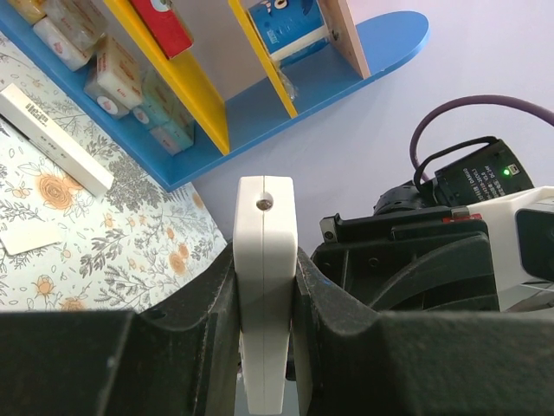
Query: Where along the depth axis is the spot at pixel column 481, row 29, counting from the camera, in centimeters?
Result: 65.4 centimeters
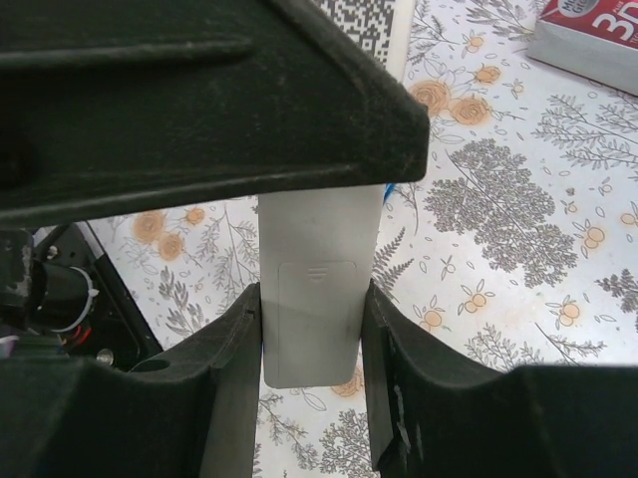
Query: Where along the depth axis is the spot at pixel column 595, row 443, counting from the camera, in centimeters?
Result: 3.0 centimeters
